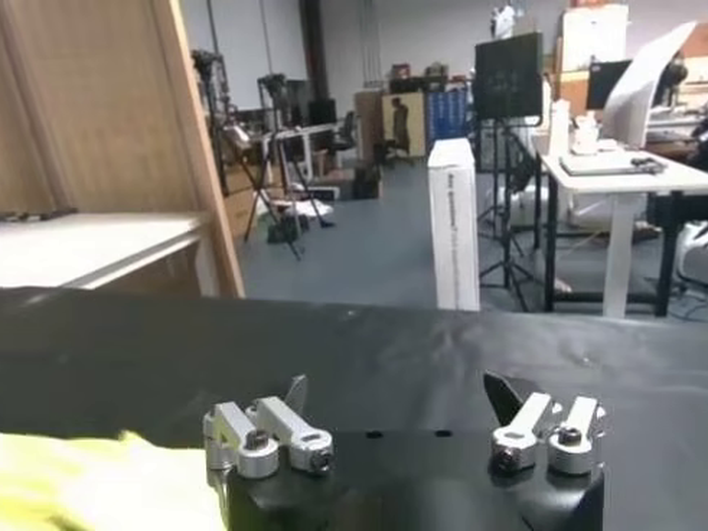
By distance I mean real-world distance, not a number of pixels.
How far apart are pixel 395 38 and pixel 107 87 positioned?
548.1cm

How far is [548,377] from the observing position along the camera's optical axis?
0.44 metres

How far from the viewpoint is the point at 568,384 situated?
421 millimetres

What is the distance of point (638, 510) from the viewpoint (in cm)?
29.1

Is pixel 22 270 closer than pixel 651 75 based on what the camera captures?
Yes

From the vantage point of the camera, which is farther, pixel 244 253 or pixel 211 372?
pixel 244 253

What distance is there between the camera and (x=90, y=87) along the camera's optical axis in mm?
1573

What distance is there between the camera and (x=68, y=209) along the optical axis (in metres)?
1.69

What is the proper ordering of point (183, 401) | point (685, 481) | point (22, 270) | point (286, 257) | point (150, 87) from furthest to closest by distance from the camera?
1. point (286, 257)
2. point (150, 87)
3. point (22, 270)
4. point (183, 401)
5. point (685, 481)

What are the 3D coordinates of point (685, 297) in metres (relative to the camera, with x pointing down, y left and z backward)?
(0.165, -1.693, -2.334)

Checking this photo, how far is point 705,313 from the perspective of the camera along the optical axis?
2160mm

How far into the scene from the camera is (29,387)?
524 mm

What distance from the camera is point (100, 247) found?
1.16 m

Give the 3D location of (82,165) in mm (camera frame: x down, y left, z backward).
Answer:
(-345, 933, -1676)

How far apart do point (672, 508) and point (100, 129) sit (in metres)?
1.79

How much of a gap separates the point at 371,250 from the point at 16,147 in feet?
7.48

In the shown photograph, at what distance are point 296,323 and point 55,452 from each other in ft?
0.92

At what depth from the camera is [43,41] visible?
1.56 metres

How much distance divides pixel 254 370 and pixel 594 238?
317.3 cm

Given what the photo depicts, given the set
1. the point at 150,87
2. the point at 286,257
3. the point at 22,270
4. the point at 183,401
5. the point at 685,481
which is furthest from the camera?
the point at 286,257

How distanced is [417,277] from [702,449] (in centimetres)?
263.7

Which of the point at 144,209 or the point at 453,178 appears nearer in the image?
the point at 453,178

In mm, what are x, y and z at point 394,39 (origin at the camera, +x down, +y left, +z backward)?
(-2978, -538, -6294)
